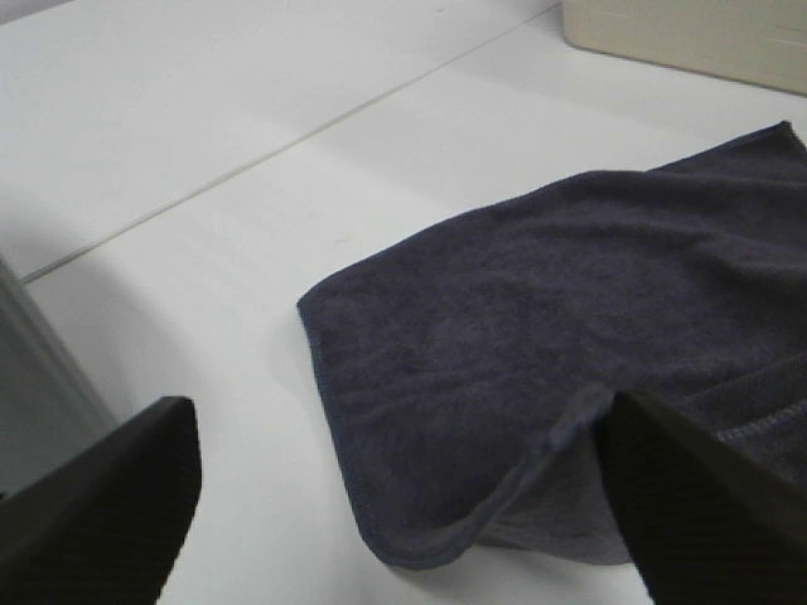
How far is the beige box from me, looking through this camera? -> 45 cm
